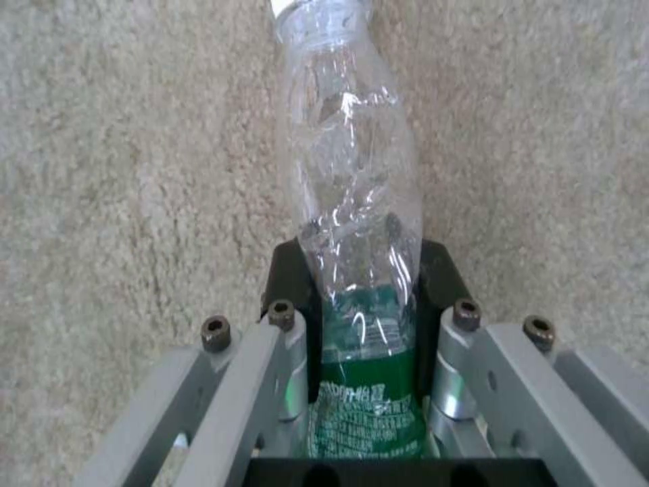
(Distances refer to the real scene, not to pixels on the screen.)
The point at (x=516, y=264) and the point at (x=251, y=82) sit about 0.13 meters from each other.
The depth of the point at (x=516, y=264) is 0.14 meters.
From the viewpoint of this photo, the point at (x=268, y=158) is 0.15 meters away.
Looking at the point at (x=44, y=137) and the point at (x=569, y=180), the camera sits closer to the point at (x=569, y=180).
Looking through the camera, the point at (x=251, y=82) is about 0.15 meters away.
